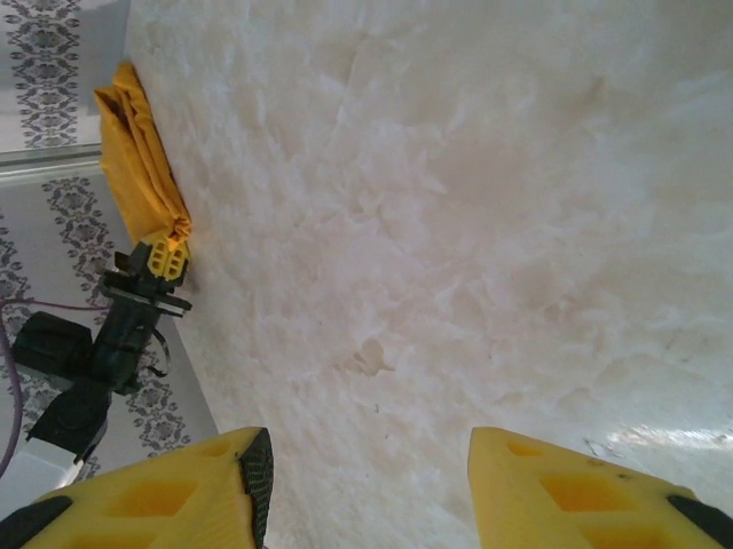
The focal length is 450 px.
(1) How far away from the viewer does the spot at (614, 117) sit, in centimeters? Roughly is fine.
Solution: Somewhere near 16 cm.
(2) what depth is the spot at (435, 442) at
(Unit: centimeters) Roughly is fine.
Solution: Somewhere near 30 cm.
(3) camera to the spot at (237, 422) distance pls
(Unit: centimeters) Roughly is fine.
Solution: 63 cm.
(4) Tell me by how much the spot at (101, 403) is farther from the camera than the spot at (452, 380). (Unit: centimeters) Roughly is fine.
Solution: Around 21 cm, I think.
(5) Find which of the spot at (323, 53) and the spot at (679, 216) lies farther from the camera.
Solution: The spot at (323, 53) is farther.
